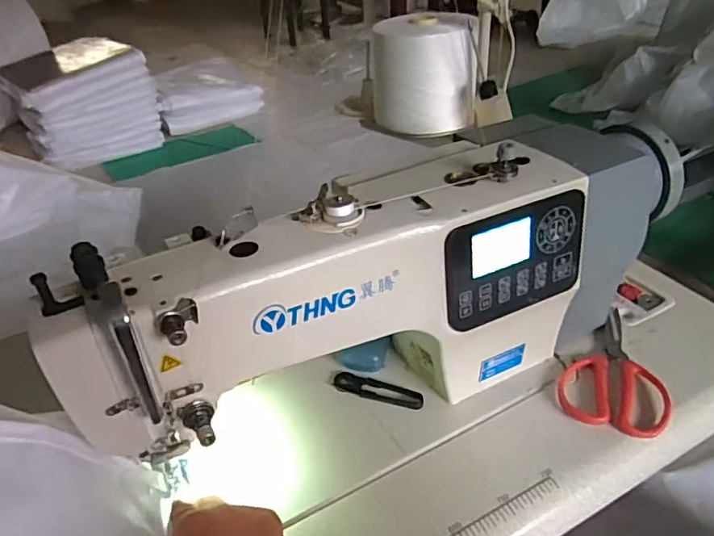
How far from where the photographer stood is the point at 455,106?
0.844m

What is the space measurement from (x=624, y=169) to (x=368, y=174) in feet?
0.840

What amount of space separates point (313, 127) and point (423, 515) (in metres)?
2.360

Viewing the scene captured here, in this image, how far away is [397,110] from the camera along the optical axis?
0.856 meters

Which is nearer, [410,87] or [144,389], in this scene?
[144,389]

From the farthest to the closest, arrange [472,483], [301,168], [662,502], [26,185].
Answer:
[301,168] > [26,185] > [662,502] > [472,483]

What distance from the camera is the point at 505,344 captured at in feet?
1.883

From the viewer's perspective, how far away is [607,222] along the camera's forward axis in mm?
579

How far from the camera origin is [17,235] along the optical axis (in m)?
1.107

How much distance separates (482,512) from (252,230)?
31.1 cm

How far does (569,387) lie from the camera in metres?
0.589

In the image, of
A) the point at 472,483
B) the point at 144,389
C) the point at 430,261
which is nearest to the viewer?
the point at 144,389

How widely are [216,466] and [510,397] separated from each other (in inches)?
11.92

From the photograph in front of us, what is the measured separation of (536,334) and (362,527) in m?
0.267

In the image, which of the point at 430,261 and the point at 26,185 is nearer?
the point at 430,261

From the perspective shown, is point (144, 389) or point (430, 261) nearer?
point (144, 389)

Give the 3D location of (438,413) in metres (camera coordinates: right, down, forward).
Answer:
(0.083, 0.148, 0.561)

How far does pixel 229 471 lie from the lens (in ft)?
1.735

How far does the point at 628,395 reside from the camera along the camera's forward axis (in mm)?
563

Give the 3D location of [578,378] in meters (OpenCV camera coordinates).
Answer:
(0.238, 0.119, 0.594)

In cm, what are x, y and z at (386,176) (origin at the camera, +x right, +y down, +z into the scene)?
(2.7, -8.4, 50.7)

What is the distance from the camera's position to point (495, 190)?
1.557 feet

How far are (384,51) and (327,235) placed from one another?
19.33 inches
